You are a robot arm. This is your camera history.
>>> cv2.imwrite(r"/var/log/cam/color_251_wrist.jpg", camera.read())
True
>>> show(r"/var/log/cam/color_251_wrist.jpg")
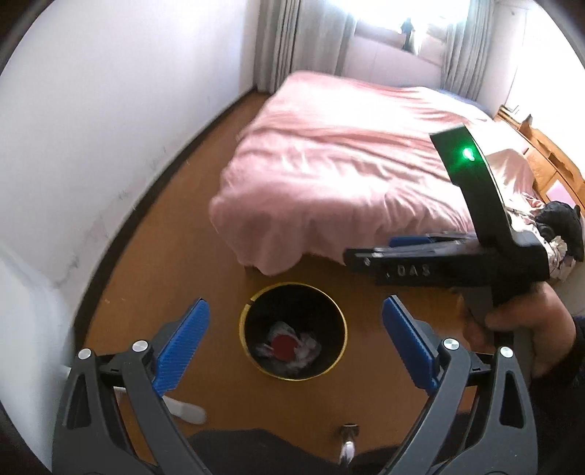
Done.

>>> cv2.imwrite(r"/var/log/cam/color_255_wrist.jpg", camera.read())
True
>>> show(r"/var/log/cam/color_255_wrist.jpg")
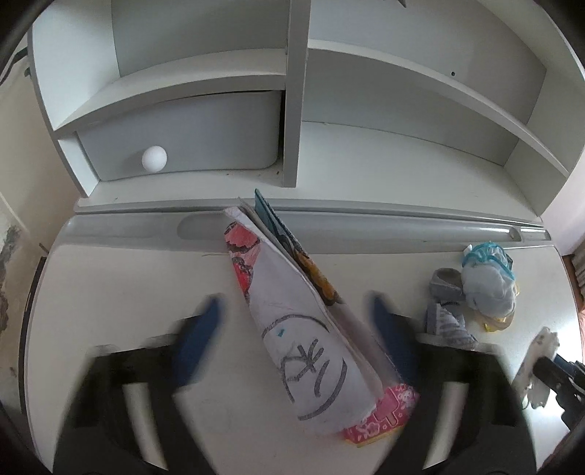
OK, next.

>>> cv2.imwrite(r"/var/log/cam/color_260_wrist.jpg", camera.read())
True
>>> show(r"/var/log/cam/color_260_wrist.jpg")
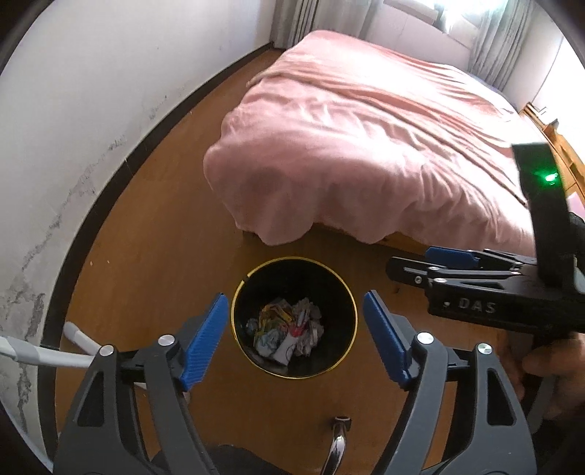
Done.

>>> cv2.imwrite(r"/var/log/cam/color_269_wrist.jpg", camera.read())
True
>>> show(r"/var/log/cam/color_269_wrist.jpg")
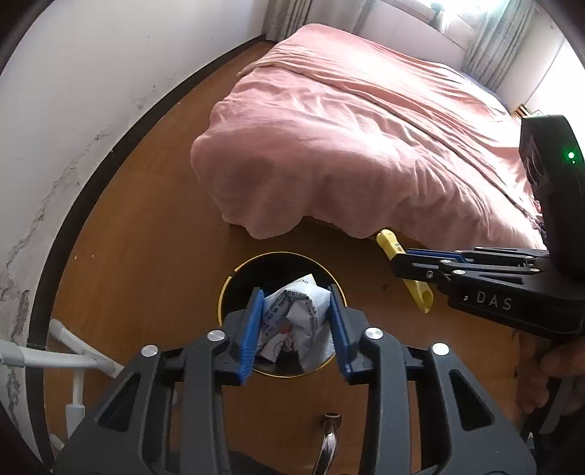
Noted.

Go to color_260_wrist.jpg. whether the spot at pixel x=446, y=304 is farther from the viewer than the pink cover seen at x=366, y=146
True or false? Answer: False.
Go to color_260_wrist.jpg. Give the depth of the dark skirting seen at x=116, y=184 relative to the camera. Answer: Somewhere near 68.8 centimetres.
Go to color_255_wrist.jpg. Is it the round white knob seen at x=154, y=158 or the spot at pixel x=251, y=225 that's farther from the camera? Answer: The round white knob seen at x=154, y=158 sits farther back.
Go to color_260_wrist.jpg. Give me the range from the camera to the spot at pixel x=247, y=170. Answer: It's 35.6 centimetres away.
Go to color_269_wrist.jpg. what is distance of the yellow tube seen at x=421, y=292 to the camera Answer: That's 15.2 centimetres.
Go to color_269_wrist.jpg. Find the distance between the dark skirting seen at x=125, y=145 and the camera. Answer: It's roughly 70.9 centimetres from the lens.
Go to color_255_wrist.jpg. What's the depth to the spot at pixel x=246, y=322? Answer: Its depth is about 13.1 centimetres.
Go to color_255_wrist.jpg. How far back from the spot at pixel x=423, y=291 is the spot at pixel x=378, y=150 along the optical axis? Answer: About 10.7 centimetres.
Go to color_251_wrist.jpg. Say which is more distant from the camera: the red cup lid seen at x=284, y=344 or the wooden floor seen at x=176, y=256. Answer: I'd go with the wooden floor.
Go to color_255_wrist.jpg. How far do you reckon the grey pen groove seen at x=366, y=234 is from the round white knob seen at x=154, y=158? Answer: Roughly 19.8 centimetres in a straight line.
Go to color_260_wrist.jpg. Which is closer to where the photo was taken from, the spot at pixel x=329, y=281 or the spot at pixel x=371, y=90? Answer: The spot at pixel x=329, y=281 is the nearer one.
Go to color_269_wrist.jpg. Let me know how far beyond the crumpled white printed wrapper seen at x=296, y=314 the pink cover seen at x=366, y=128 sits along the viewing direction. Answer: The pink cover seen at x=366, y=128 is 34.6 centimetres farther back.
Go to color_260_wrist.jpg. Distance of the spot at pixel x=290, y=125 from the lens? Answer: I'd say 36.5 centimetres.
